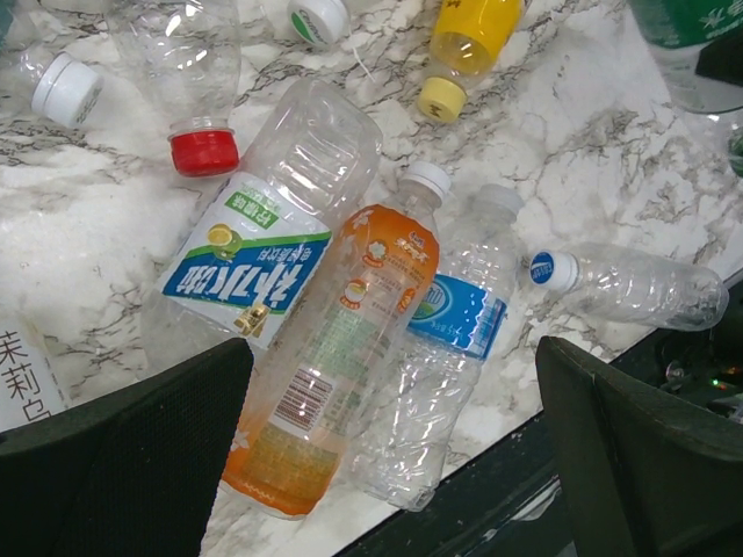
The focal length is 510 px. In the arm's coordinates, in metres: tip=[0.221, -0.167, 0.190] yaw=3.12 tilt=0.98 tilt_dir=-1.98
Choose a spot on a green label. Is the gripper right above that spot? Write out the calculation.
Green label: pixel (673, 28)
Spot straight below the gripper: (280, 320)
Offset right in the image ≈ 0.155 m
Offset up in the image ≈ 0.139 m
Image right, in the arm's axes = (cos(yaw), sin(yaw)) = (cos(3.12), sin(3.12)) = (-1.000, 0.022)
Image up, in the arm's axes = (-sin(yaw), cos(yaw)) = (-0.022, -1.000)
Move = offset right * image right + offset up * image up = 0.155 * (-1.000, 0.022) + 0.139 * (-0.022, -1.000) = (-0.158, -0.136) m
New position = tip + move = (0.221, -0.167) + (-0.158, -0.136) = (0.063, -0.303) m
Distance to move = sqrt((-0.158)^2 + (-0.136)^2) = 0.208 m
Lined up (within 0.02 m)? 0.208 >= 0.02, so no
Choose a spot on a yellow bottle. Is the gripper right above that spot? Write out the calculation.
Yellow bottle: pixel (475, 26)
Spot straight below the gripper: (280, 320)
Offset right in the image ≈ 0.127 m
Offset up in the image ≈ 0.185 m
Image right, in the arm's axes = (cos(yaw), sin(yaw)) = (cos(3.12), sin(3.12)) = (-1.000, 0.022)
Image up, in the arm's axes = (-sin(yaw), cos(yaw)) = (-0.022, -1.000)
Move = offset right * image right + offset up * image up = 0.127 * (-1.000, 0.022) + 0.185 * (-0.022, -1.000) = (-0.131, -0.182) m
New position = tip + move = (0.221, -0.167) + (-0.131, -0.182) = (0.090, -0.349) m
Distance to move = sqrt((-0.131)^2 + (-0.182)^2) = 0.224 m
Lined up (within 0.02 m)? 0.224 >= 0.02, so no
